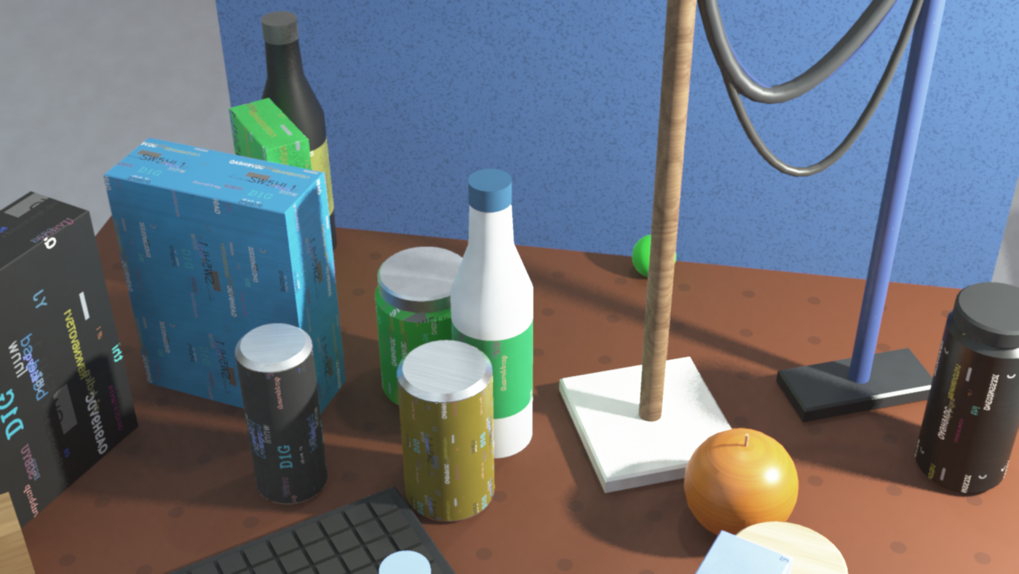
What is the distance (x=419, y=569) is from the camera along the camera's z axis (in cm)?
77.0

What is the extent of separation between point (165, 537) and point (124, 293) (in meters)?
0.314

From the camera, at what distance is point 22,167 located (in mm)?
2768

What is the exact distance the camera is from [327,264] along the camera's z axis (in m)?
1.004

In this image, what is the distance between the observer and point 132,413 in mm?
1029

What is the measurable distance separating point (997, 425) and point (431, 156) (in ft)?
2.742

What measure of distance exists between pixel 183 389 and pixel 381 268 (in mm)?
201

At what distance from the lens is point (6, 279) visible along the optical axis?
2.856ft

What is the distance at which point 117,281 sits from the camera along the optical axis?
3.941 feet

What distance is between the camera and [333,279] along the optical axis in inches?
40.18

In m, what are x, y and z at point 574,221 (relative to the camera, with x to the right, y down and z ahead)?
(0.080, -0.081, 1.610)

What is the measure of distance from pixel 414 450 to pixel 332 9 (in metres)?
0.737

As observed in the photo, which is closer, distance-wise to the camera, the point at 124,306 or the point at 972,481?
the point at 972,481

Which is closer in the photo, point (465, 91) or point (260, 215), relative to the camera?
point (260, 215)

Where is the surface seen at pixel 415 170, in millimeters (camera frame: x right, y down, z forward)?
(-115, -142, 1609)

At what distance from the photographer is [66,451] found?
97.2 centimetres

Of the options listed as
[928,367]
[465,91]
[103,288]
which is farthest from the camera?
[465,91]
